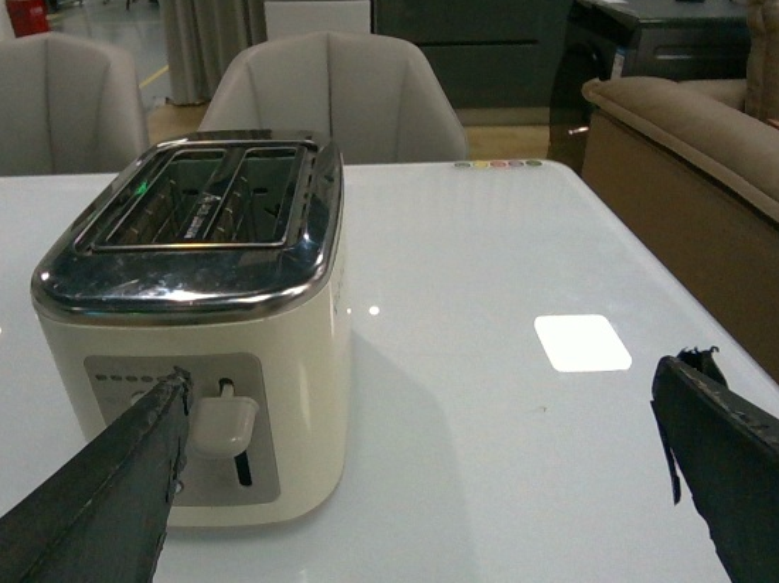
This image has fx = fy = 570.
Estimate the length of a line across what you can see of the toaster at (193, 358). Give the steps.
Real size ≈ 26.8 cm
Endpoints: (181, 139), (203, 525)
Apparent size = √((203 − 181)² + (525 − 139)²) = 387 px
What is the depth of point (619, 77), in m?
1.69
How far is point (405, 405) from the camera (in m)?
0.45
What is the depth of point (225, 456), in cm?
24.6
